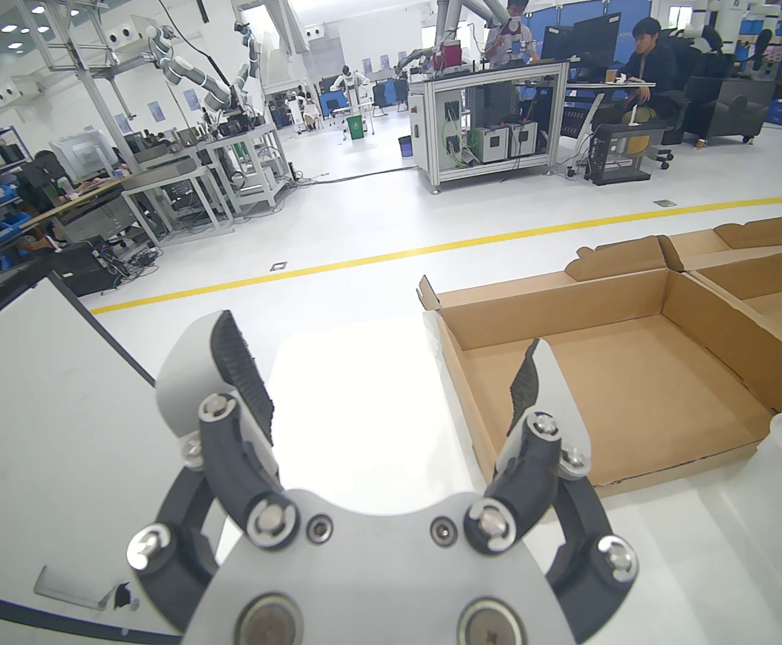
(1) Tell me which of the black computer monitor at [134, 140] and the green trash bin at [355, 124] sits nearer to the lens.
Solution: the black computer monitor
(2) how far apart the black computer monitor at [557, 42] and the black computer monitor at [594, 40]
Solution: 15.8 inches
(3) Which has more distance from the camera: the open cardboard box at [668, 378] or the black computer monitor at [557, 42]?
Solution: the black computer monitor
